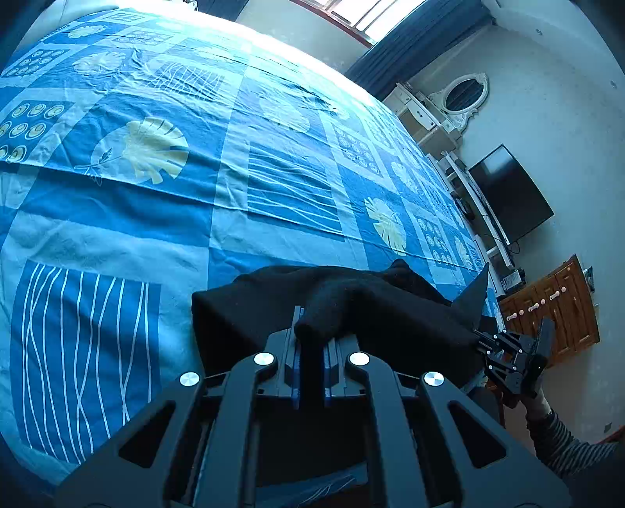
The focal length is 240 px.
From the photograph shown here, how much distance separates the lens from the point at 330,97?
725 mm

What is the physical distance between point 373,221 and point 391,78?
123.43 inches

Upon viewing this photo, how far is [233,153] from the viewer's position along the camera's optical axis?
0.295m

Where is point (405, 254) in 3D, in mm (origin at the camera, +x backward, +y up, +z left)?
(-435, -5, -179)

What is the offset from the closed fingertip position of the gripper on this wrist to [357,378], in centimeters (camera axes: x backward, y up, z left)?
(5.7, -0.8, -1.6)

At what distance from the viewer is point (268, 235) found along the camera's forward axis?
0.858 ft

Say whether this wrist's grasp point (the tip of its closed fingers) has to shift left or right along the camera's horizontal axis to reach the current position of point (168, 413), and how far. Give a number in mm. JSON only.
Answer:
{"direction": "left", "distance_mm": 42}

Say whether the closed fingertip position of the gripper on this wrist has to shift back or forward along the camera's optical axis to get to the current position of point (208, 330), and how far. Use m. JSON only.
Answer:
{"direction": "forward", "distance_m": 0.026}

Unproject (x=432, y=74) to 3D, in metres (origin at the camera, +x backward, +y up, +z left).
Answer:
(-2.397, 2.540, -1.712)

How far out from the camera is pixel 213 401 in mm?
61

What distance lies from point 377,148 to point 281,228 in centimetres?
56.4

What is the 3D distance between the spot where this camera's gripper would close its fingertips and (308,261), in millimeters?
149

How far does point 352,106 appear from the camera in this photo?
0.833 m

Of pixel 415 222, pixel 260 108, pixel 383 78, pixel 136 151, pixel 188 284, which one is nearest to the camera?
pixel 188 284

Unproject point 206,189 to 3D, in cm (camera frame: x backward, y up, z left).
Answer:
(-24.2, 6.9, 11.6)

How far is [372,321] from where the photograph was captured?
12.9cm

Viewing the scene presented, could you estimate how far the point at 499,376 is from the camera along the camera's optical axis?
0.252 m

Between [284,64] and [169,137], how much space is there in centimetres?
70.1

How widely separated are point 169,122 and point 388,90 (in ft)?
10.823

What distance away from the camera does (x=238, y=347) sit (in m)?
0.146

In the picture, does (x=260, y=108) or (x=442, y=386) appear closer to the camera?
(x=442, y=386)

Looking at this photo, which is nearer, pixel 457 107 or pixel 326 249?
pixel 326 249

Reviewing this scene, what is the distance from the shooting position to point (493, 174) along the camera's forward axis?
5.420 feet

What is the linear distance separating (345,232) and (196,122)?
0.276m

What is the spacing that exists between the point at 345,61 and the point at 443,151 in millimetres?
1686

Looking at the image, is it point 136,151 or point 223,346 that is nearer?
point 223,346

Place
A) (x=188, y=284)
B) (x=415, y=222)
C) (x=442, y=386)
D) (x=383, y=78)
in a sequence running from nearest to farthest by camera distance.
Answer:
(x=442, y=386) → (x=188, y=284) → (x=415, y=222) → (x=383, y=78)
